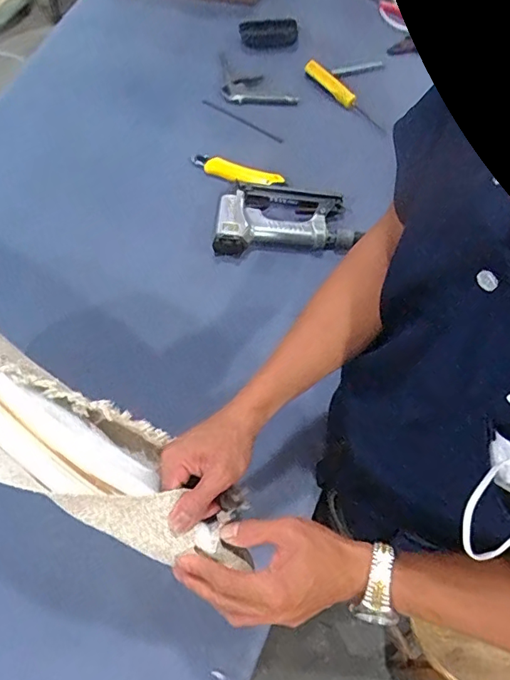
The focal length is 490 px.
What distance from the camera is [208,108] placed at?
0.87 meters

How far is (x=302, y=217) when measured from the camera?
771 millimetres

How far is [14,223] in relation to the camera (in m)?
0.82

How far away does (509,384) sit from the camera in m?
0.25

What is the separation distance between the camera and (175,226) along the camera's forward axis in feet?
2.55

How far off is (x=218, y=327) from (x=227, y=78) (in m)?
0.49

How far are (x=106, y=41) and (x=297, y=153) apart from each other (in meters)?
0.40

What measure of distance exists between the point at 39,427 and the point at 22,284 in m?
0.37

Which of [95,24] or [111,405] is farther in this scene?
[95,24]

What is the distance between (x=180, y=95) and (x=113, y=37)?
16.6cm

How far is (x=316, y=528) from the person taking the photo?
40.9 cm

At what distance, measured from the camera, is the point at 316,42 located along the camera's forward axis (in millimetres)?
910

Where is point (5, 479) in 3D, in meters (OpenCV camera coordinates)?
(-0.211, 0.118, 0.418)

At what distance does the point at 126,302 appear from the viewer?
2.411 feet

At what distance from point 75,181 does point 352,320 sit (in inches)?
22.95

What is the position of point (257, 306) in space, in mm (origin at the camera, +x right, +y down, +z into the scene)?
(4, -50, 739)

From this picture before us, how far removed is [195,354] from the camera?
712mm

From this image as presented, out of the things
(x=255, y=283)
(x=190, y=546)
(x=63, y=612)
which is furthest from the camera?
(x=255, y=283)

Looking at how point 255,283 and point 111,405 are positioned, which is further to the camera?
point 255,283

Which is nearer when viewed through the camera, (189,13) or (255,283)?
(255,283)

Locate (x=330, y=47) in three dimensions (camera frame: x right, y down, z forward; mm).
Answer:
(138, -536, 904)

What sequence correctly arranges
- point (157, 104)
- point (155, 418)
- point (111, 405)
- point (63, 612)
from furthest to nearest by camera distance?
1. point (157, 104)
2. point (155, 418)
3. point (63, 612)
4. point (111, 405)

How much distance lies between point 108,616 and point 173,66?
0.87 metres
